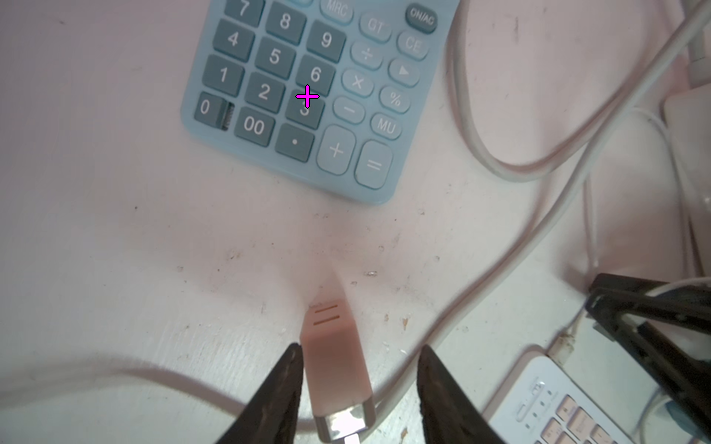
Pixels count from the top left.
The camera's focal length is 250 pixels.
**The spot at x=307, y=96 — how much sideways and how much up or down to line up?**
0.025 meters to the left and 0.083 meters up

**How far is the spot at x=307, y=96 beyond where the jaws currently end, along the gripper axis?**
About 0.078 meters

